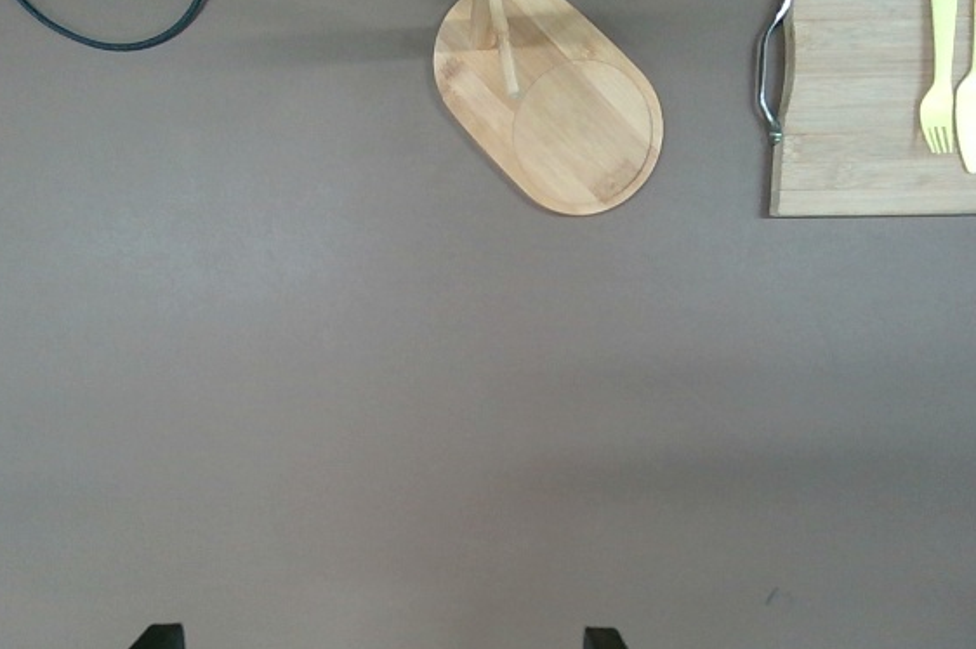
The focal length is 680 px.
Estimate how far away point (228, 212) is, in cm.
60.3
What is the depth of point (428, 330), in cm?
61.6
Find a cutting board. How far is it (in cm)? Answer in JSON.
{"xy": [577, 139], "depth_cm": 57.9}
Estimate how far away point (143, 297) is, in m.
0.617
